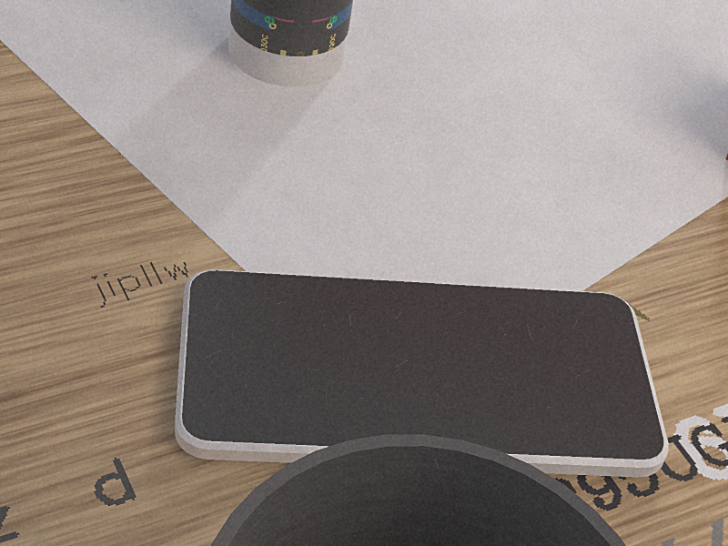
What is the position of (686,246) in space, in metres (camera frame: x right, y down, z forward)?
(0.120, -0.010, 0.493)

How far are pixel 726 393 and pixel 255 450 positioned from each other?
163 mm

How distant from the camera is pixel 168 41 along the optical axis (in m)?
0.54

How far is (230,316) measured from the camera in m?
0.43

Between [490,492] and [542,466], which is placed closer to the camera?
[490,492]

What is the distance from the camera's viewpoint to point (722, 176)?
52.5 centimetres

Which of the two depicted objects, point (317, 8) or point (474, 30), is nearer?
point (317, 8)

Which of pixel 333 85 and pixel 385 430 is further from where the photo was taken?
pixel 333 85

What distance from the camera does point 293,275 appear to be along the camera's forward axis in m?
0.45

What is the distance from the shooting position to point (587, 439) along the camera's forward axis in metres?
0.41

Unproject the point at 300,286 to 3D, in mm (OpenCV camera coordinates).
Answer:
(-21, 4, 442)

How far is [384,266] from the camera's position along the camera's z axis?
1.524 feet

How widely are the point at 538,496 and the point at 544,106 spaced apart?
297 millimetres

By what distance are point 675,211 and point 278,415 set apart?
19.0 cm

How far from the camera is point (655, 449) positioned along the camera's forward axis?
0.41 metres

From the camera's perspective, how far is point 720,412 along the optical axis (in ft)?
1.44

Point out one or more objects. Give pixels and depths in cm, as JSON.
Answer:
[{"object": "phone", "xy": [414, 370], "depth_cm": 42.2}]
